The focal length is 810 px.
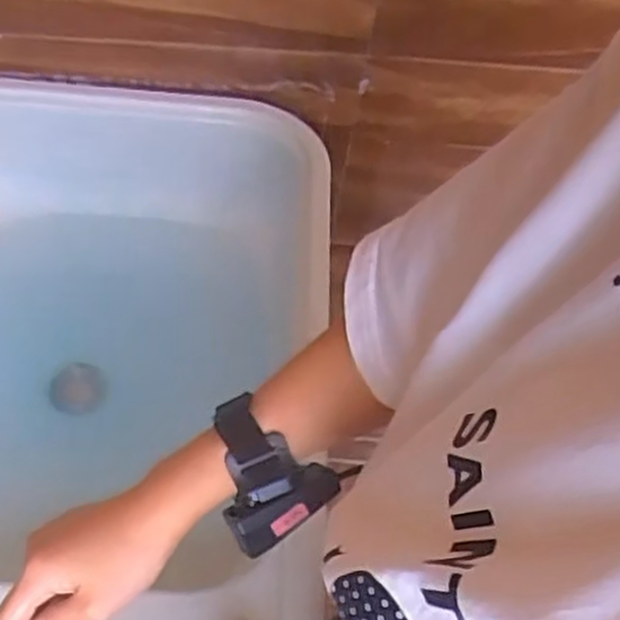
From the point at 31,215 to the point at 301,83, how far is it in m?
0.379

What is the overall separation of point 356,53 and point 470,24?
0.424 ft

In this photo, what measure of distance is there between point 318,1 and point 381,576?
30.55 inches

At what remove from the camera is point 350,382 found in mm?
442

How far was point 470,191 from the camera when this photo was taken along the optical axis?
377 millimetres

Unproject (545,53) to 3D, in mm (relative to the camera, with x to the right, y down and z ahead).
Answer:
(267, -294, 987)

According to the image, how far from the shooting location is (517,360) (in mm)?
295

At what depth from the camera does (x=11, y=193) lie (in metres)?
1.010

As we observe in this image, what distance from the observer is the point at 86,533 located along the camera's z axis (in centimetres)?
43.6

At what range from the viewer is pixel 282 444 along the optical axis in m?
0.446

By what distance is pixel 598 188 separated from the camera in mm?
275

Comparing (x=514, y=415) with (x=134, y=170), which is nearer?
(x=514, y=415)

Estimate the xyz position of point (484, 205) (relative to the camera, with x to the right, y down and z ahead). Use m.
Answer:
(0.073, -0.044, 0.359)

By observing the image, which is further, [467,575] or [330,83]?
[330,83]

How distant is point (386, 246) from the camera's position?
16.89 inches

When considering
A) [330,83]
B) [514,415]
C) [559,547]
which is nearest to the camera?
[559,547]

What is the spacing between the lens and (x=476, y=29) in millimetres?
958

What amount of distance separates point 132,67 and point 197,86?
0.083 meters

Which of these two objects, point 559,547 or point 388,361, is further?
point 388,361

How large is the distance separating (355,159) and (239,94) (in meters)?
0.185

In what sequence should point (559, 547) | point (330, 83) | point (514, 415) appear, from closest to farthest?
1. point (559, 547)
2. point (514, 415)
3. point (330, 83)

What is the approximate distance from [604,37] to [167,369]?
645 millimetres

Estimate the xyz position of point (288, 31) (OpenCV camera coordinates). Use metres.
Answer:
(-0.029, -0.319, 0.950)
